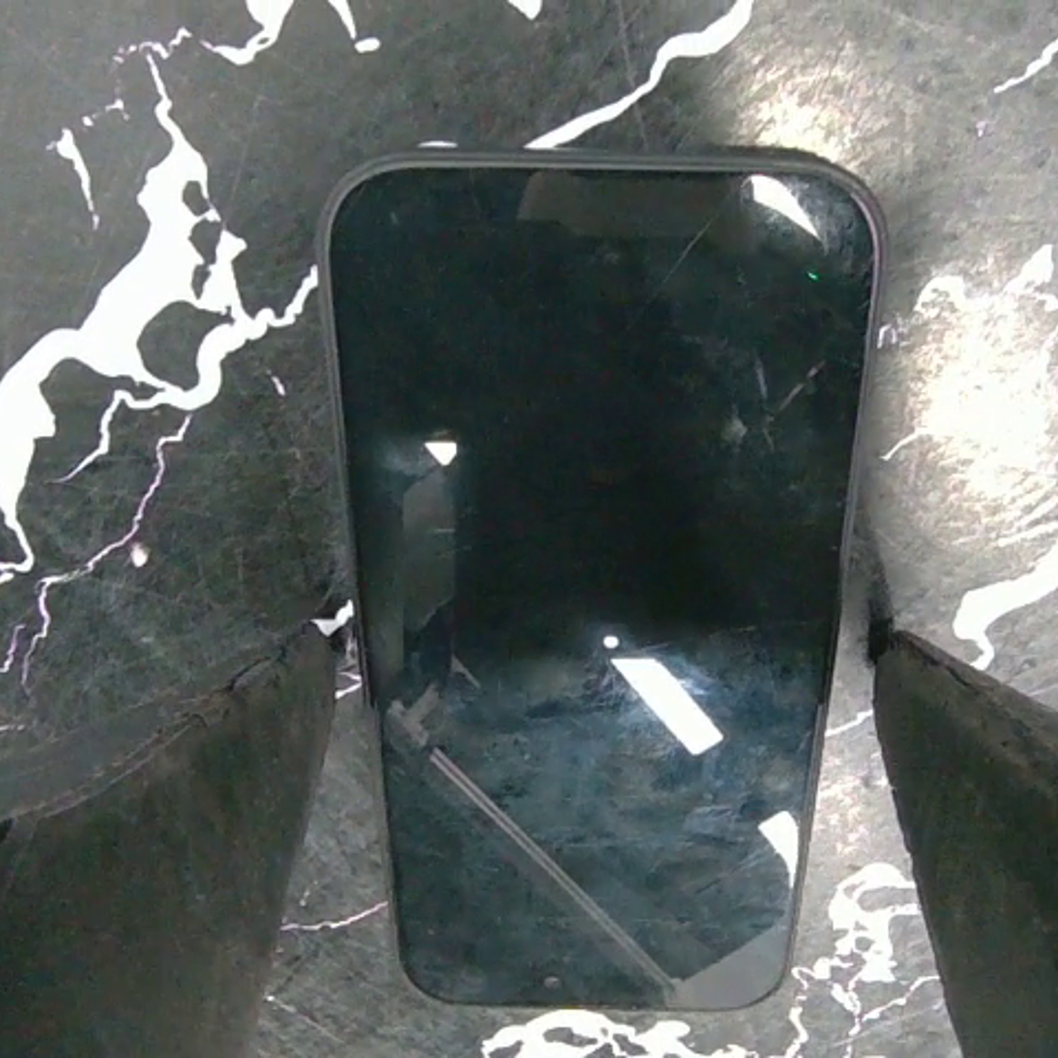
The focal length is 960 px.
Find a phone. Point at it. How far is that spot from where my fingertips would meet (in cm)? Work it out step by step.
Where the fingertips would meet: at (600, 652), depth ≈ 14.9 cm
Phone: at (602, 309), depth ≈ 12.3 cm
Ahead = object depth - fingertip depth = 12.3 - 14.9 = -2.6 cm
Right of the fingertips ≈ 0.1 cm
Down from the fingertips ≈ -4.7 cm
Distance = √(ahead² + right² + down²) = √((-2.6)² + 0.1² + (-4.7)²) = 5.4 cm
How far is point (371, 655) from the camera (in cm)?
14.8
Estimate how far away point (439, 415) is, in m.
0.130
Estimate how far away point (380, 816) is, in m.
0.165
